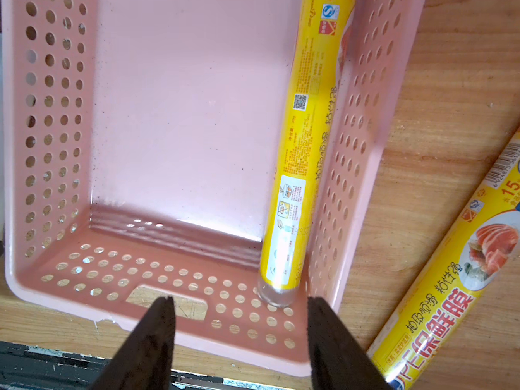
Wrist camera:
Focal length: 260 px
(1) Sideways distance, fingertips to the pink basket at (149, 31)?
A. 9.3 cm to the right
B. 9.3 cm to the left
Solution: B.
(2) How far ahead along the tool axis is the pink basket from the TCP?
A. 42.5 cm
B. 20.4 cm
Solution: B.
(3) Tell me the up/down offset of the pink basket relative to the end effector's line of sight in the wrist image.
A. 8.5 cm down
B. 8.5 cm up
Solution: B.
